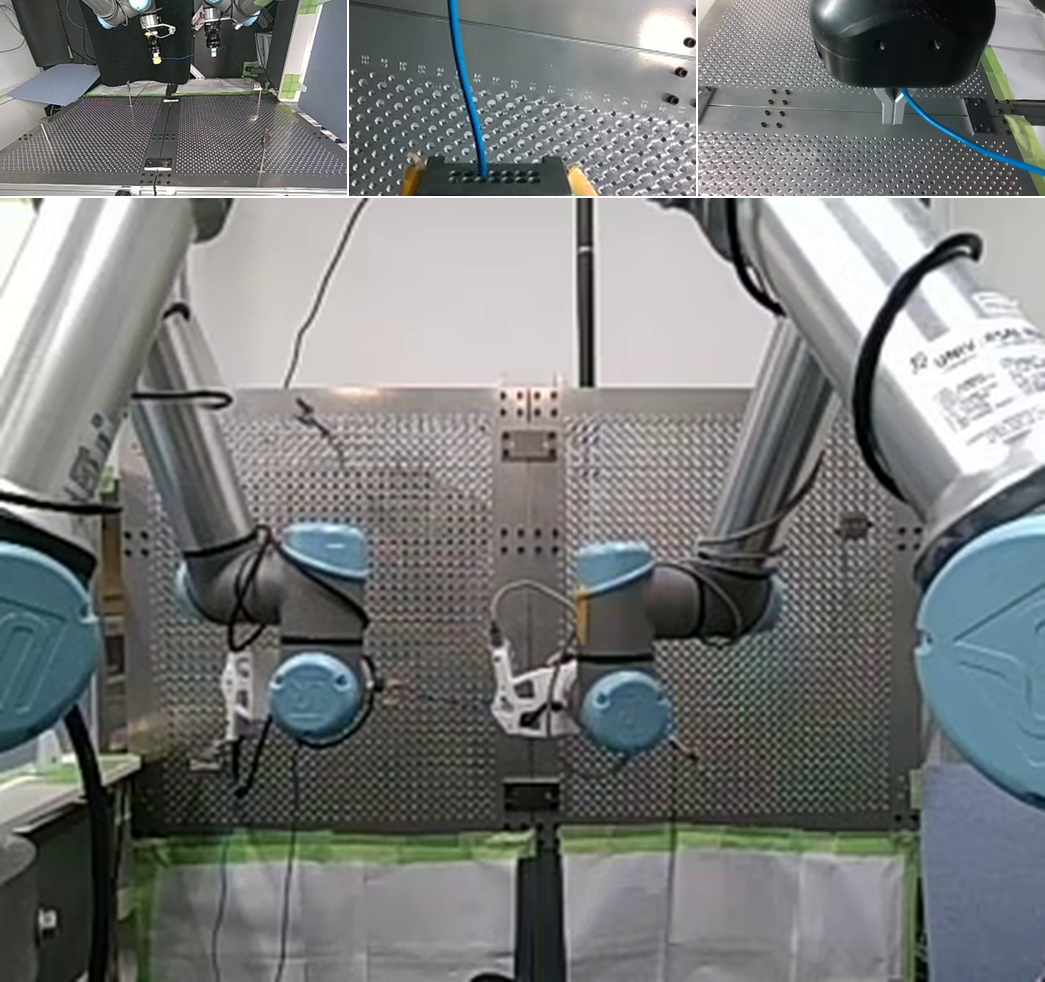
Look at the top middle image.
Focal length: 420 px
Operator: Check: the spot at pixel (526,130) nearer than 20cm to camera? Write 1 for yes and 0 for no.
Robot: 0
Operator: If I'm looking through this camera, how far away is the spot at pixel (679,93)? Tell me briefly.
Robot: 46.4cm, roughly.
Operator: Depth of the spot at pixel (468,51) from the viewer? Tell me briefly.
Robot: Approximately 44.2cm.
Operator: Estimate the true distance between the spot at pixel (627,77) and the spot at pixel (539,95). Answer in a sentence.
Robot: The distance is about 9.2cm.
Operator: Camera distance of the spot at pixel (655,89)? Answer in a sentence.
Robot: The camera is 46.1cm from the spot at pixel (655,89).
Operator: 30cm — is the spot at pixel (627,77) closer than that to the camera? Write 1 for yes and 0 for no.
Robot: 0
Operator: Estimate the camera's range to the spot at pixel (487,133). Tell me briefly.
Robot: About 46.5cm from the camera.
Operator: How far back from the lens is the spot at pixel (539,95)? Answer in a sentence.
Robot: It's roughly 45.7cm from the lens.
